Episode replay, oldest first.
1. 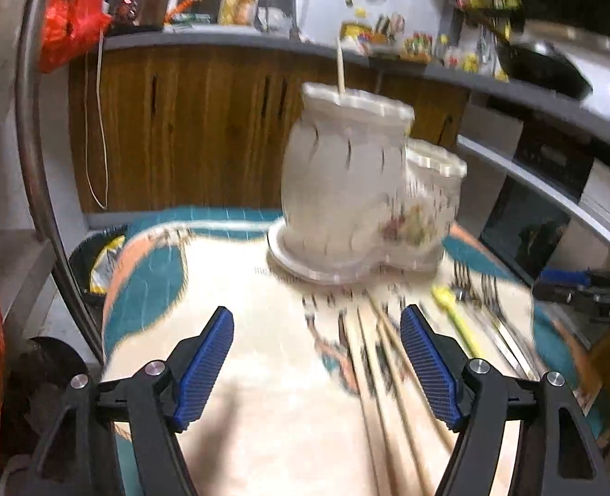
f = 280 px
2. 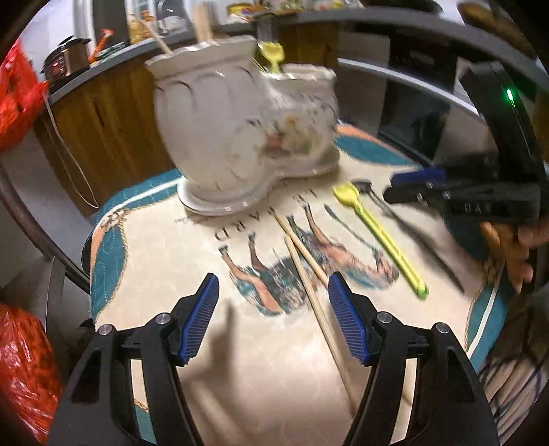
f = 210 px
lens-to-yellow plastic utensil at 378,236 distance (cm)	16.9
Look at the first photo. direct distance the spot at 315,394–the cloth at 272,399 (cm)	2.6
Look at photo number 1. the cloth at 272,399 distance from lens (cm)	14.9
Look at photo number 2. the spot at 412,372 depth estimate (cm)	9.2
